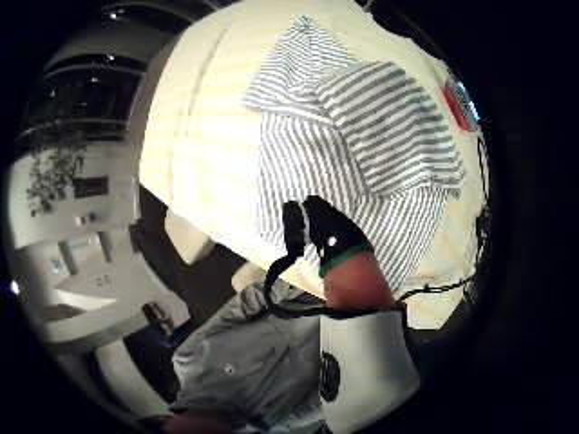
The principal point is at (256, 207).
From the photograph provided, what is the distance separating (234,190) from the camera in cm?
28.1

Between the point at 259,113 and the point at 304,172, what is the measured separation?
5.72 inches

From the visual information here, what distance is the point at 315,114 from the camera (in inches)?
6.09

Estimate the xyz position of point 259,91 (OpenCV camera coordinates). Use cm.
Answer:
(0.5, -21.1, 20.6)

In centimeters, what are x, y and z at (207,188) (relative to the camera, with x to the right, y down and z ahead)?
(-11.7, -4.4, 31.9)

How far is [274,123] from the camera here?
207mm

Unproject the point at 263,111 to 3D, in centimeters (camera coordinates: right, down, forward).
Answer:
(1.1, -17.0, 21.6)

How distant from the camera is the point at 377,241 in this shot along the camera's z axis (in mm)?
166

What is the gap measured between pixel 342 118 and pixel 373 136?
39 millimetres

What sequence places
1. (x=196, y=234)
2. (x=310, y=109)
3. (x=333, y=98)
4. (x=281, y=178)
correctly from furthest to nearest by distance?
(x=196, y=234) > (x=281, y=178) > (x=310, y=109) > (x=333, y=98)

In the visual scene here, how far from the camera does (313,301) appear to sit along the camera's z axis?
413 mm

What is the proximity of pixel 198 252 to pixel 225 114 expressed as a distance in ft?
2.90

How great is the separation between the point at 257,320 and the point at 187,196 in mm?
447

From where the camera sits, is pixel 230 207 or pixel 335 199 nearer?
pixel 335 199

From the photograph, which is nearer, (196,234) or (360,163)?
(360,163)

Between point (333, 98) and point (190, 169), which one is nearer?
point (333, 98)

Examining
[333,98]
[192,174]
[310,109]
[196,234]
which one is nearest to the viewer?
[333,98]

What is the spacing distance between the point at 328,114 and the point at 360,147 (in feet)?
0.19

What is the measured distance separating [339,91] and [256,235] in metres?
0.26

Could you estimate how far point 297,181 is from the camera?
0.670 feet

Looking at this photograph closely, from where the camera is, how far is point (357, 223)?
180 millimetres

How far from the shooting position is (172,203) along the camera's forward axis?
0.41 meters

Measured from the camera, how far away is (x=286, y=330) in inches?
13.09
